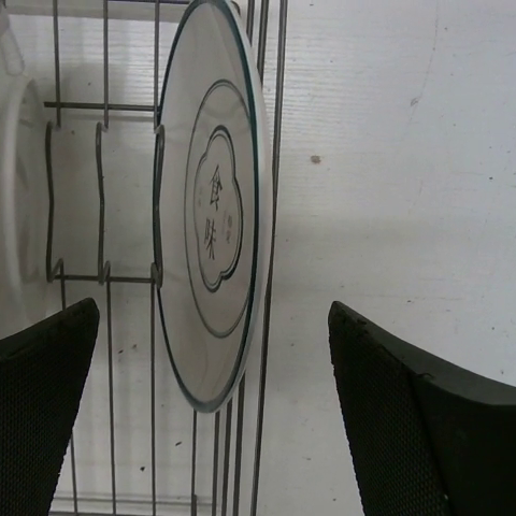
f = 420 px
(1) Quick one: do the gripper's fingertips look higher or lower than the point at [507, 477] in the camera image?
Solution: higher
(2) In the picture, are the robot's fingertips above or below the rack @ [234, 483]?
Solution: above
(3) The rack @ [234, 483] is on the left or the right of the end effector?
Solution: right
